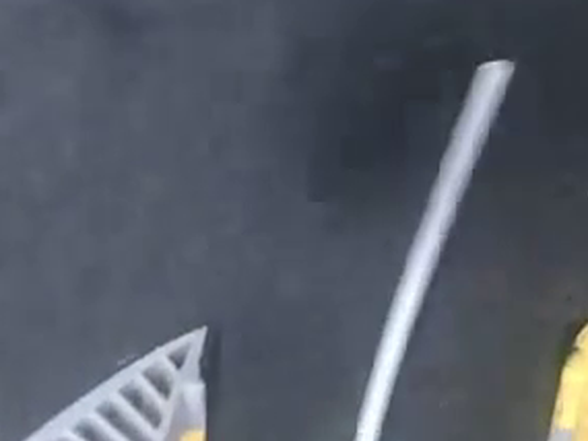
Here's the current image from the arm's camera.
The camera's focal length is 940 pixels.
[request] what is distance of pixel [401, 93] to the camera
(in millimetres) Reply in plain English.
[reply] Around 144mm.
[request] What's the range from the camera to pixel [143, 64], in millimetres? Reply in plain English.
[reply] Close to 141mm.
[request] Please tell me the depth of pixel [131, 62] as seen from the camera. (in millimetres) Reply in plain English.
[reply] Depth: 141mm.
